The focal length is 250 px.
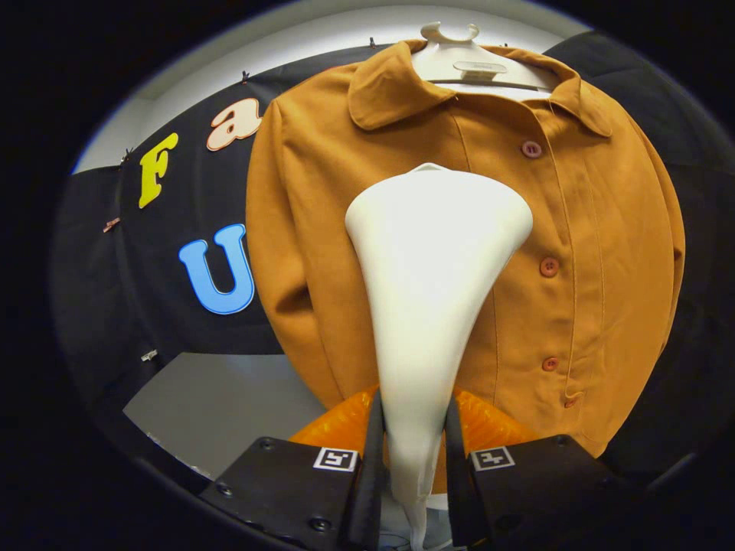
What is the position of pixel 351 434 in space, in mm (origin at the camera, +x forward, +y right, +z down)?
(86, -11, 76)

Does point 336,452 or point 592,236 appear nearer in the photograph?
point 336,452

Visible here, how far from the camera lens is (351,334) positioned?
182mm

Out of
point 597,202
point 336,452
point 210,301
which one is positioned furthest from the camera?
point 210,301

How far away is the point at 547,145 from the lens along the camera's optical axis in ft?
0.397

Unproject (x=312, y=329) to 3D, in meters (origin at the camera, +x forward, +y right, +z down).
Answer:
(0.188, -0.044, 0.047)

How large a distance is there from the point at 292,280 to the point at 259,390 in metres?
0.254

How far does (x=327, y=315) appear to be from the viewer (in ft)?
0.599

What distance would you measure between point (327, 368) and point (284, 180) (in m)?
0.172

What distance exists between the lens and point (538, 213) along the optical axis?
0.139 meters

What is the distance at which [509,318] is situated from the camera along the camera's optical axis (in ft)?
0.528

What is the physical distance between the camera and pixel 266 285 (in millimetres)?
184

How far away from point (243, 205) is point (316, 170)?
26.44 inches

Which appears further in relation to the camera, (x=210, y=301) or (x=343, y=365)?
(x=210, y=301)

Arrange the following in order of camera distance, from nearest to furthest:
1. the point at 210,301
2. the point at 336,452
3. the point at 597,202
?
the point at 336,452 → the point at 597,202 → the point at 210,301

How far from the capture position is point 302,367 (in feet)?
0.639

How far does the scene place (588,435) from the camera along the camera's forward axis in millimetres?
144

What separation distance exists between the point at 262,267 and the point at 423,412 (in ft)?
0.520

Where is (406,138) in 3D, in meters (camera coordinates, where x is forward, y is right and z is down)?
(0.147, 0.021, -0.109)

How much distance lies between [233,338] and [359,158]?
0.895 m

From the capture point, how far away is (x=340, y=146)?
15.8 cm

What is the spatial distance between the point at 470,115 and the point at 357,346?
21.1cm

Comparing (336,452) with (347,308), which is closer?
(336,452)
